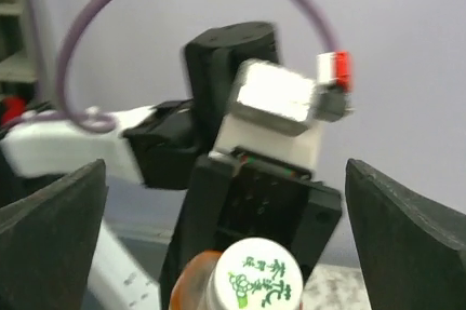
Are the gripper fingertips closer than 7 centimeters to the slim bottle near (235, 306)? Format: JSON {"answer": true}
